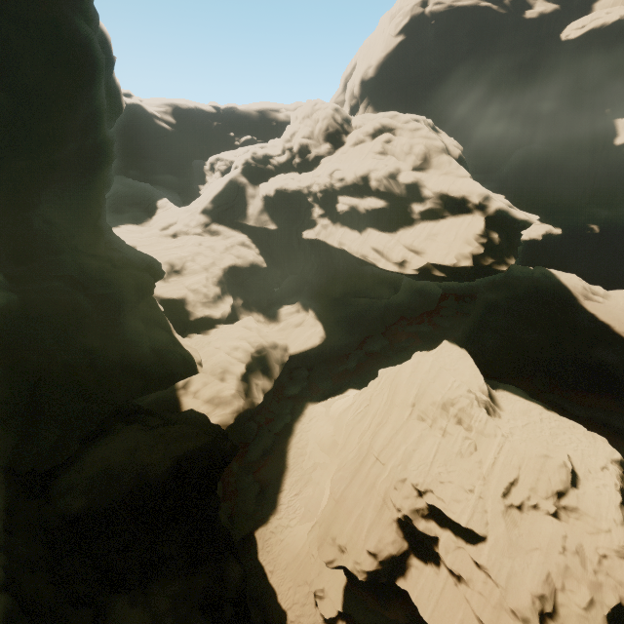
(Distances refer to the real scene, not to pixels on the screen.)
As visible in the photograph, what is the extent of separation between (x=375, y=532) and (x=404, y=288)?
1308 inches

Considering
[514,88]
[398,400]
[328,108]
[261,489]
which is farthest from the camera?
[514,88]

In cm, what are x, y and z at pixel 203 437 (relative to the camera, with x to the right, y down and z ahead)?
(-477, 549, 1368)

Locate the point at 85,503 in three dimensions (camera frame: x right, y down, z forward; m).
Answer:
(-8.57, 7.24, 11.79)

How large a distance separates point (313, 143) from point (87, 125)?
3012 centimetres

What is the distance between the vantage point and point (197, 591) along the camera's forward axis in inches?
451

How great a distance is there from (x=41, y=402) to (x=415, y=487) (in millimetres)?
17630

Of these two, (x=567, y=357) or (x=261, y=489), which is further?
(x=567, y=357)

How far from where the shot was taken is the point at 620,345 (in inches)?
1097

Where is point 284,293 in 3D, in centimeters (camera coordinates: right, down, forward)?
(-339, -220, 3803)

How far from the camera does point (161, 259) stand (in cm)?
3173

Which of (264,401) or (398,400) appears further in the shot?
(264,401)

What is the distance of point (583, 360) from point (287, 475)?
92.2ft

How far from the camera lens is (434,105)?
2675 inches

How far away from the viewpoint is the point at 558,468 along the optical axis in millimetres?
16250

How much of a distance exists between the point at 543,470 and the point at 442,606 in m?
8.30

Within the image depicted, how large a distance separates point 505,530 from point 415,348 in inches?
1088

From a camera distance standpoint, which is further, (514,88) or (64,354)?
(514,88)

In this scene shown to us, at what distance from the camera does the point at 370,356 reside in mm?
38125

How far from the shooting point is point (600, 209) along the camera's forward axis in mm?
49469

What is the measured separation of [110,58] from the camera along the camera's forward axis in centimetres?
2278

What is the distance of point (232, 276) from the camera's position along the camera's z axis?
35.1 meters

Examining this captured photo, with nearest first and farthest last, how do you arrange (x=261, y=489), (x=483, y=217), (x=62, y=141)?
(x=62, y=141) < (x=261, y=489) < (x=483, y=217)
